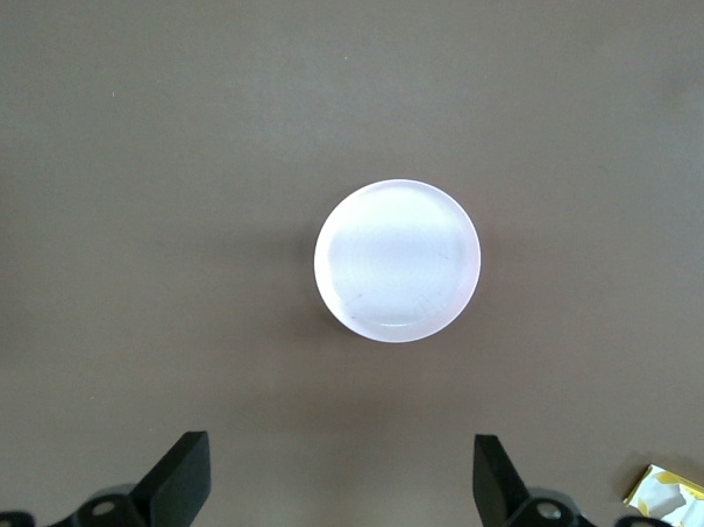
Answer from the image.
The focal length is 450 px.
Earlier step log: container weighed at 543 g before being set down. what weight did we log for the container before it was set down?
543 g
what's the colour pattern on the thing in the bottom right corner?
white with yellow patches
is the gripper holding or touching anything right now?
No, the jaws are open with nothing between them.
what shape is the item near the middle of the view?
round, a circle
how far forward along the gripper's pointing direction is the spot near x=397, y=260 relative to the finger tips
About 35.9 cm
